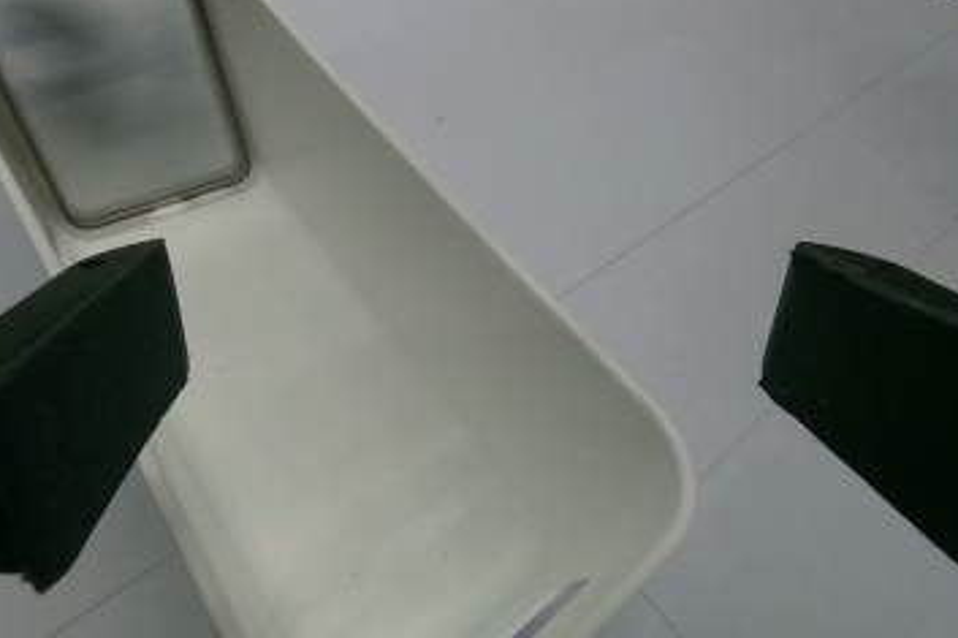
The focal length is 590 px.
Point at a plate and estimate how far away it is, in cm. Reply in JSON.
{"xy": [107, 109], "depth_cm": 23.2}
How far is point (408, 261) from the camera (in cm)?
19.6
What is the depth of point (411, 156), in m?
0.167
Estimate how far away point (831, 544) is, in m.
0.221
